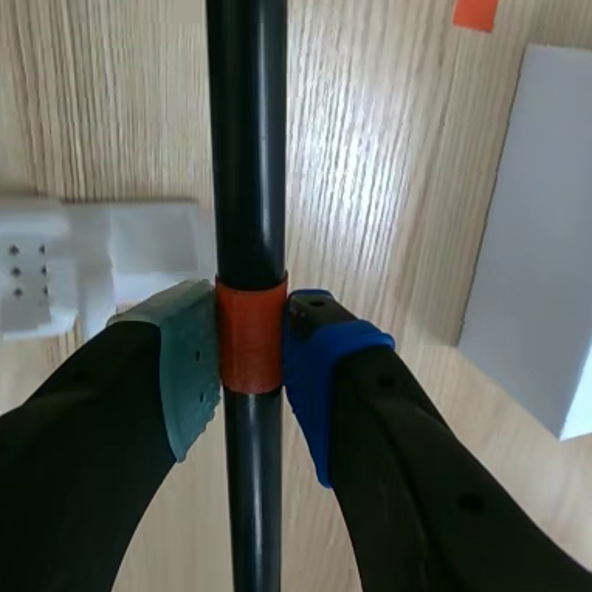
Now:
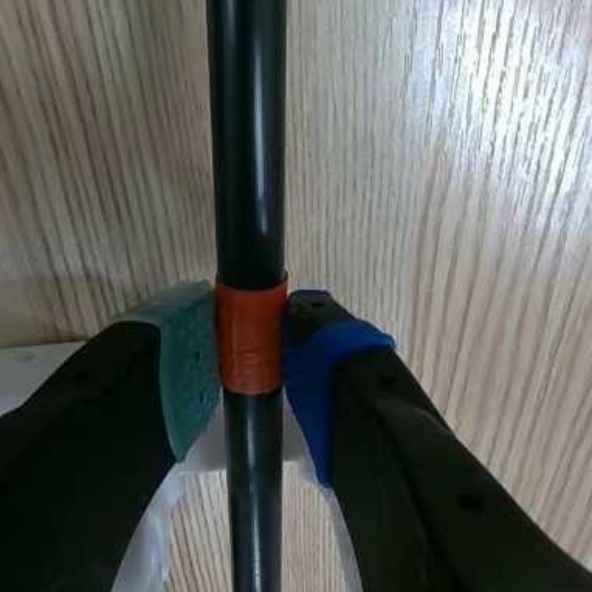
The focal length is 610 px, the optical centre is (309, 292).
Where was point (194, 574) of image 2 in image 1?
hidden
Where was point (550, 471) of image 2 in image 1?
hidden
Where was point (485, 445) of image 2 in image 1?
hidden
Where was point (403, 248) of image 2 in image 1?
hidden
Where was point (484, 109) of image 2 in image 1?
[299, 72]
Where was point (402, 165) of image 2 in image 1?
hidden
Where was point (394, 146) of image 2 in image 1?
hidden
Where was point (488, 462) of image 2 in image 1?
hidden
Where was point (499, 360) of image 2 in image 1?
[316, 241]
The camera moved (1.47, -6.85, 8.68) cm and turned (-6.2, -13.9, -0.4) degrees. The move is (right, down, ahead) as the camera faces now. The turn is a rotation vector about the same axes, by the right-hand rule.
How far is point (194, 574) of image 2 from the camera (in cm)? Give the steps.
Same point in image 1: hidden, so can't triangulate
Depth ≈ 19.3 cm
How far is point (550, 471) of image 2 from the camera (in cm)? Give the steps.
Same point in image 1: hidden, so can't triangulate
Depth ≈ 19.8 cm
